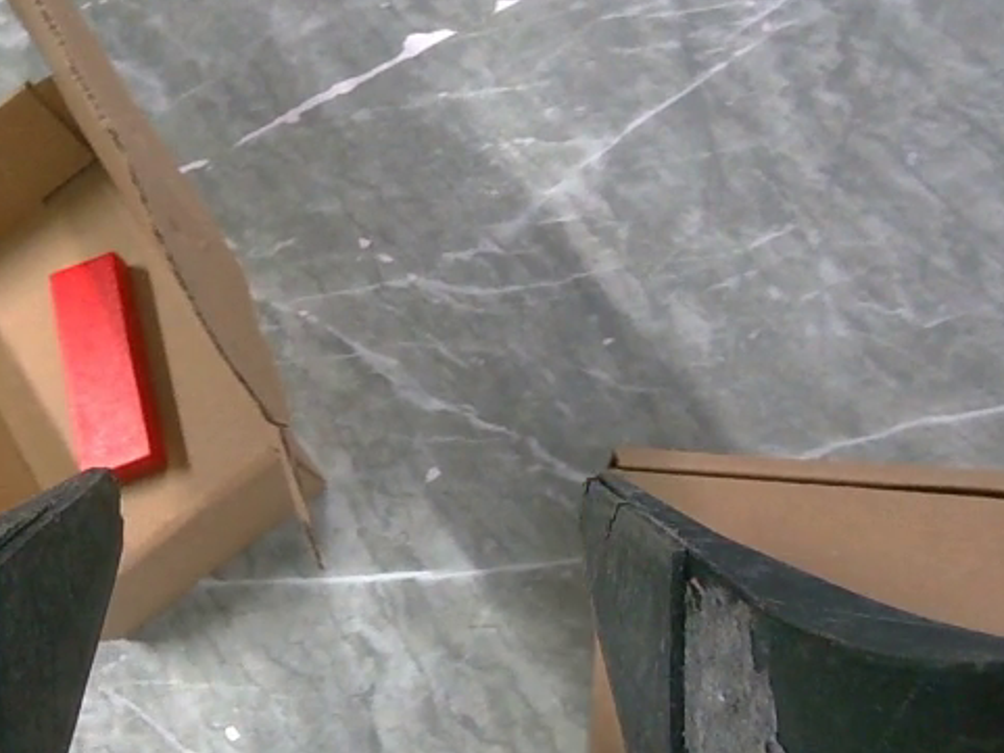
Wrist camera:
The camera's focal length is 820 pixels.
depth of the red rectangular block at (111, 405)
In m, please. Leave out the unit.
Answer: 0.296
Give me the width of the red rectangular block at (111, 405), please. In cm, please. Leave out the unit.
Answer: 3.0
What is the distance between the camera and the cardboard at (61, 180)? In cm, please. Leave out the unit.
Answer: 34.2
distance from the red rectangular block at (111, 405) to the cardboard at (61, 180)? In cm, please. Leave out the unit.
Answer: 11.0
